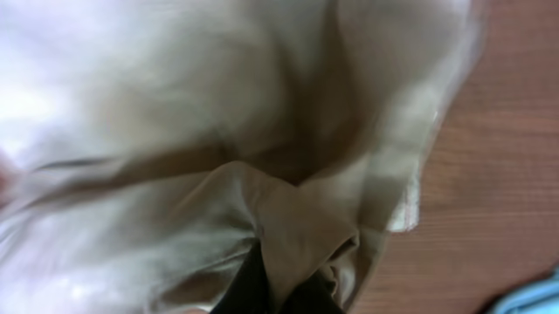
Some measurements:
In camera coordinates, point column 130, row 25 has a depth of 5.8 inches.
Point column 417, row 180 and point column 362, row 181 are 1.8 inches apart.
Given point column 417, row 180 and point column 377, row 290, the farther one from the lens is point column 377, row 290.
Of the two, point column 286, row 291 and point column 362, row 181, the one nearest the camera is point column 286, row 291.
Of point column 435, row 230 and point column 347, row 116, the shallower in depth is point column 347, row 116.
